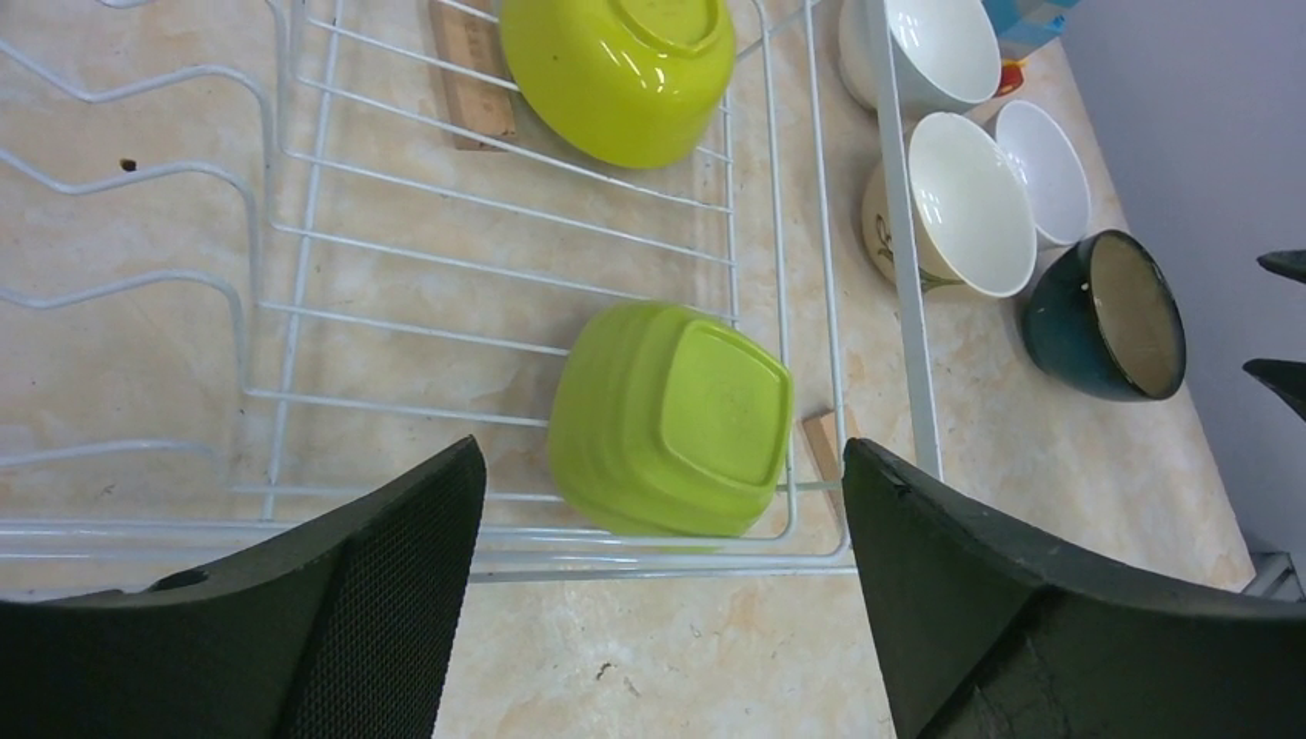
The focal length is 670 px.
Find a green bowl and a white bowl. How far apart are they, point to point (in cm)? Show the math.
Green bowl: pixel (673, 404), depth: about 24.3 cm
White bowl: pixel (944, 39), depth: about 46.2 cm
Gap across the image: about 31.1 cm
Depth gap = 46.2 - 24.3 = 21.9 cm
Straight-line distance = sqrt(gap across the image^2 + depth gap^2) = sqrt(31.1^2 + 21.9^2) = 38.0 cm
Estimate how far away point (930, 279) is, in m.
0.38
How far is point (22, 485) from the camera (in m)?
0.20
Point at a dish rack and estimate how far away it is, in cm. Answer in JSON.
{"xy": [310, 103], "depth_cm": 27.3}
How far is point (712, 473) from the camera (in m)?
0.24
